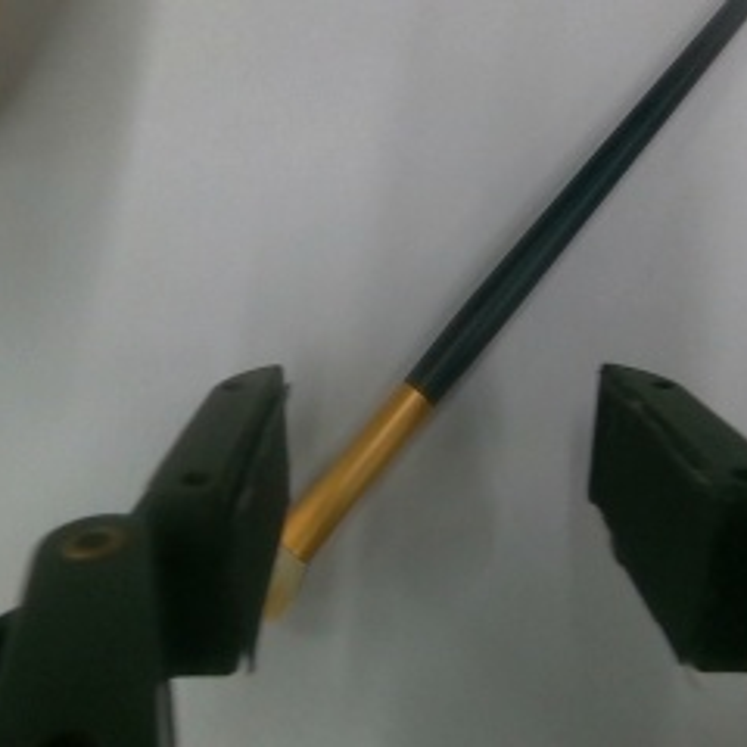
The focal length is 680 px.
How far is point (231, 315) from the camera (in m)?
0.127
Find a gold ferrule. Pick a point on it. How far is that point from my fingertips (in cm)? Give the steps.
Where the fingertips would meet: at (439, 412), depth ≈ 11.2 cm
Gold ferrule: at (340, 483), depth ≈ 12.2 cm
Forward = object depth − fingertip depth = 12.2 − 11.2 = 1.0 cm
Right of the fingertips ≈ -1.7 cm
Down from the fingertips ≈ 1.3 cm
Straight-line distance = √(forward² + right² + down²) = √(1.0² + (-1.7)² + 1.3²) = 2.4 cm
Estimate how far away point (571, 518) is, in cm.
12.9
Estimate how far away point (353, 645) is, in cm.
12.5
